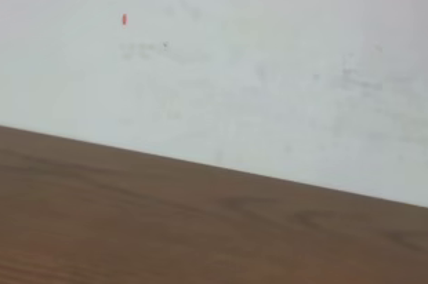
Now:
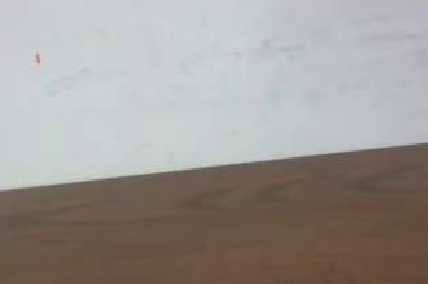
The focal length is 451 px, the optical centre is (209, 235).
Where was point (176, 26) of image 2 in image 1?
[266, 30]
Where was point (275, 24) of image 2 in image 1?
[361, 57]
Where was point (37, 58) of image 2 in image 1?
[124, 19]
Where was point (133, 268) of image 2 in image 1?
[160, 249]
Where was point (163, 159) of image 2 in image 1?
[211, 152]
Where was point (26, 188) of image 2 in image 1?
[71, 139]
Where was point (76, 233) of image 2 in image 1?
[111, 198]
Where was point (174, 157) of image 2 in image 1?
[222, 154]
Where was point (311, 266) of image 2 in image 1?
out of view
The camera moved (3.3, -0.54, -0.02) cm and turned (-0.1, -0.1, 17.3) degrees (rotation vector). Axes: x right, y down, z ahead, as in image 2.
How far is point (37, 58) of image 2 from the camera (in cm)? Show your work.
Same point in image 1: (124, 19)
Lens distortion: small
Without the rotation = (124, 19) rotated by (0.1, 0.1, -17.3) degrees = (64, 53)
Shift in x = 64 - 37 = 27 px
Pixels from centre = 64 - 209 = -145 px
Depth = (focal length * move right - pixels from centre * move ahead) / shift = (451 * 3.3 - (-145) * (-0.02)) / 27 = (1488.3 - 2.9) / 27 = 1485.4 / 27 = 55.0 cm
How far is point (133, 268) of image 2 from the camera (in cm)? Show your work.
Same point in image 1: (160, 249)
Lens distortion: small
Without the rotation = (160, 249) rotated by (0.1, 0.1, -17.3) degrees = (167, 262)
Shift in x = 167 - 133 = 34 px
Pixels from centre = 167 - 209 = -42 px
Depth = (focal length * move right - pixels from centre * move ahead) / shift = (451 * 3.3 - (-42) * (-0.02)) / 34 = (1488.3 - 0.84) / 34 = 1487.46 / 34 = 43.7 cm
